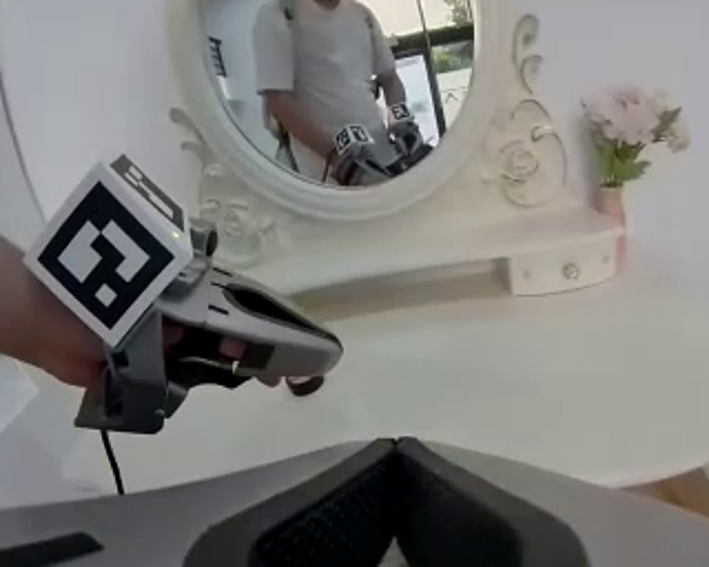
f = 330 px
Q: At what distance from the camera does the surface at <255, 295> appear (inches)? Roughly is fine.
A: Approximately 10 inches.
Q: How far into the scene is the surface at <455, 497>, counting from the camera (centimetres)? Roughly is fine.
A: Approximately 7 centimetres.
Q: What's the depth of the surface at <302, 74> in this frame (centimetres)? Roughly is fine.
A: Approximately 51 centimetres.
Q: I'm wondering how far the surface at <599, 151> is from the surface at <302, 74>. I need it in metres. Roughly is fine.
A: Approximately 0.50 metres.
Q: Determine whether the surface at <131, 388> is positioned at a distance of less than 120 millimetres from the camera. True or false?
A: False.
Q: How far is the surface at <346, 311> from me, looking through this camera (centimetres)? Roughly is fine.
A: Approximately 59 centimetres.
